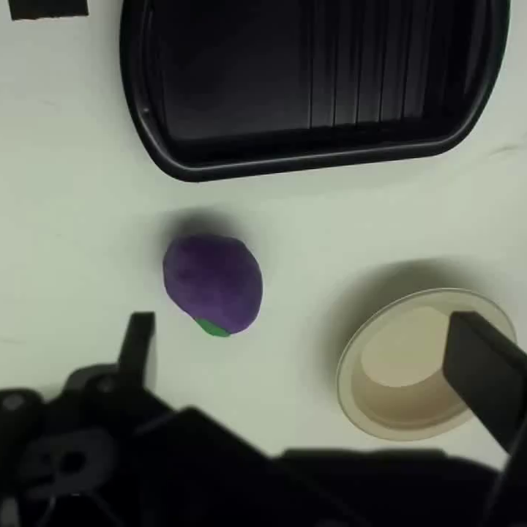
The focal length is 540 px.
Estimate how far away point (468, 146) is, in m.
0.421
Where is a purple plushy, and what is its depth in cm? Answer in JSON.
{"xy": [211, 266], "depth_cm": 37.0}
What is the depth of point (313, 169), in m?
0.417
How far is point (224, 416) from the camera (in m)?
0.514
